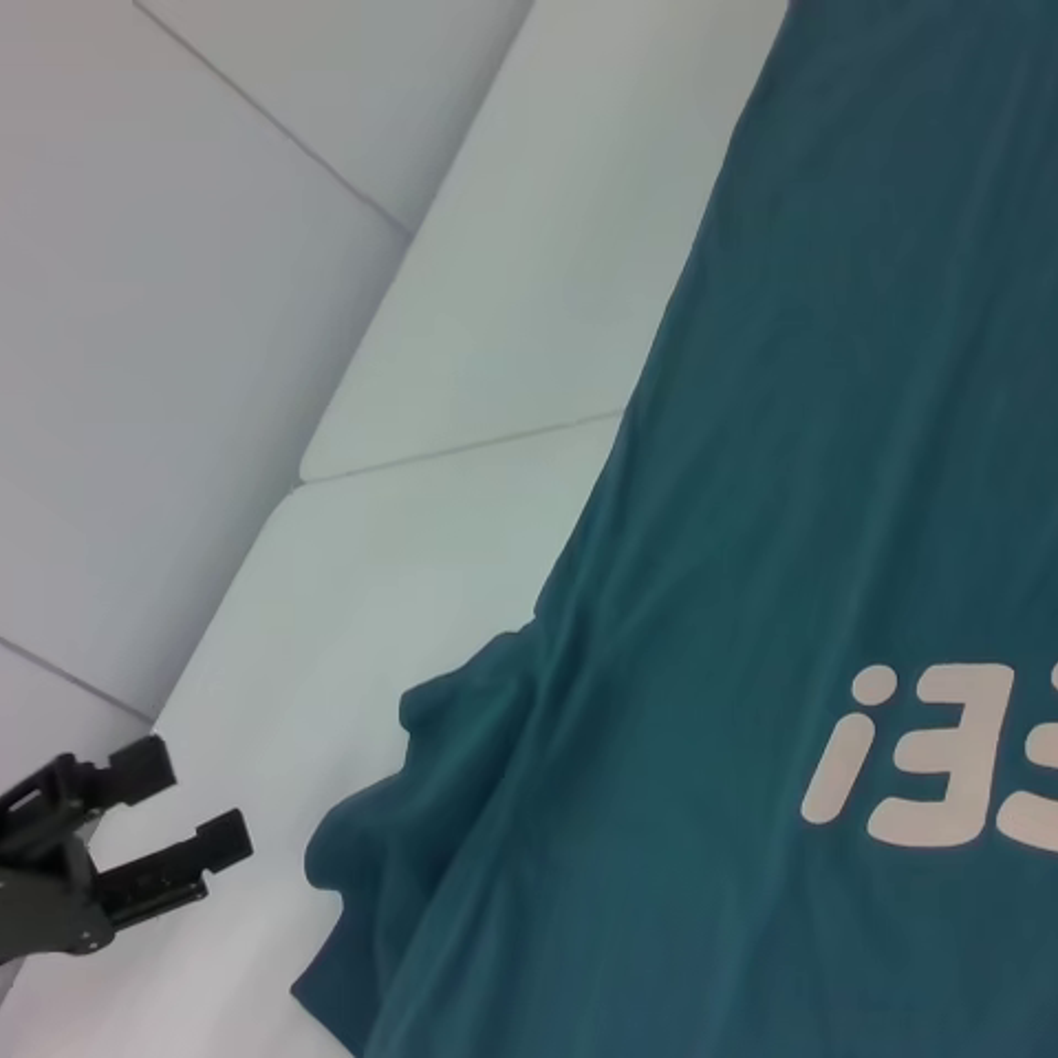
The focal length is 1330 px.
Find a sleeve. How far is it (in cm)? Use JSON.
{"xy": [386, 843], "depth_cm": 51.8}
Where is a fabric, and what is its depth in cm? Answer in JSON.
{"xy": [832, 761], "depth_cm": 39.6}
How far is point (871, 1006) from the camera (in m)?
0.344
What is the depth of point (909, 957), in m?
0.344
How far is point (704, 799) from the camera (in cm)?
42.7
